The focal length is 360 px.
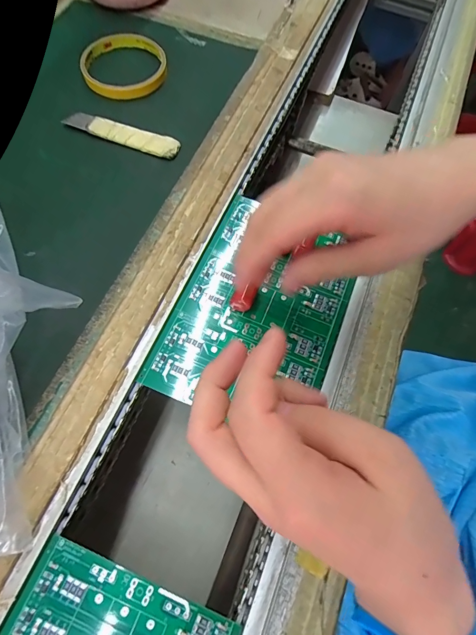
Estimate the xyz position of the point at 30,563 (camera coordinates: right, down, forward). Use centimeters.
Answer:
(-12.1, 14.4, 21.1)

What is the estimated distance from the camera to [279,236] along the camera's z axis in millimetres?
184

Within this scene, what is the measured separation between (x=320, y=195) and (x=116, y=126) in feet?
0.83

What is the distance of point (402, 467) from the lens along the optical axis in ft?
0.47

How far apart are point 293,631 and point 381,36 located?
3.881 feet

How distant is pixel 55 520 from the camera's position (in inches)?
8.68

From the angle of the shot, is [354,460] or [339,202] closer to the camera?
[354,460]

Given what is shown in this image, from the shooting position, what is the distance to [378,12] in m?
0.79

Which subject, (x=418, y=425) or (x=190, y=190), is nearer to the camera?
(x=190, y=190)

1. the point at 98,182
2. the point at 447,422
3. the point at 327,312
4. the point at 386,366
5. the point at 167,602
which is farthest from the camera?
the point at 447,422

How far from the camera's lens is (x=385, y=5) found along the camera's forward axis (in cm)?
74.9

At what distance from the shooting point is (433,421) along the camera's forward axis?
369 mm

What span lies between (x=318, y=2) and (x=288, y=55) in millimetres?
107

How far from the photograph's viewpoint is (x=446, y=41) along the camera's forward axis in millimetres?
404

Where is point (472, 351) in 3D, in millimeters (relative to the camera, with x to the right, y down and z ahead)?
(713, 102, 1098)

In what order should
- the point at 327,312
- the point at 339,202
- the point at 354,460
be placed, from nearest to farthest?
the point at 354,460 < the point at 339,202 < the point at 327,312

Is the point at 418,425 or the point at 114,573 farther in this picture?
the point at 418,425

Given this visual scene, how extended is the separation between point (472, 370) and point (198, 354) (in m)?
0.34

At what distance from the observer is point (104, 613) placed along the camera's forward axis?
0.21 metres

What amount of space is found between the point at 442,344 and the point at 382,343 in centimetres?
99.4

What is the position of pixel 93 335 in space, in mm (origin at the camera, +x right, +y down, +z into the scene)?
(-104, 13, 258)

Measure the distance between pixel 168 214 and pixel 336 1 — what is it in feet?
1.30

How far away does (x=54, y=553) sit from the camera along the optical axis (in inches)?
8.51
